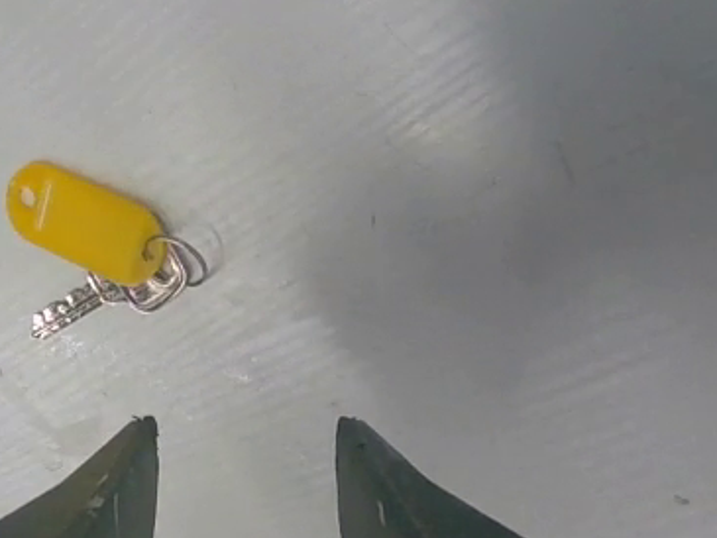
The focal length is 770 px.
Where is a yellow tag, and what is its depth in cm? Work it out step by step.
Pixel: (63, 213)
Opposite edges: (9, 185), (162, 261)
Size in the image = √((162 − 9)² + (261 − 185)²) = 171 px
True size ≈ 4.7 cm
Depth = focal length × true size ÷ size in the image = 770 × 4.7 ÷ 171 = 21.2 cm
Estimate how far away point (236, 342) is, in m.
0.205
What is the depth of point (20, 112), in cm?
20.3
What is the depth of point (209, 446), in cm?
21.8
